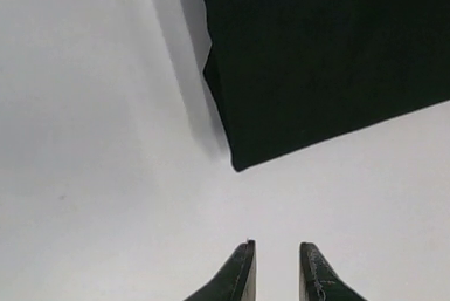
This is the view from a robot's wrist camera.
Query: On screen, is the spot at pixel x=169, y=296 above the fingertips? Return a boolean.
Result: False.
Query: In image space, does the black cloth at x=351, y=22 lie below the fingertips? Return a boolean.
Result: False.
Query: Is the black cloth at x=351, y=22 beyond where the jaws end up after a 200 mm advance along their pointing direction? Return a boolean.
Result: False
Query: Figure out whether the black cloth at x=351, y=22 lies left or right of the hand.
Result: That's right.
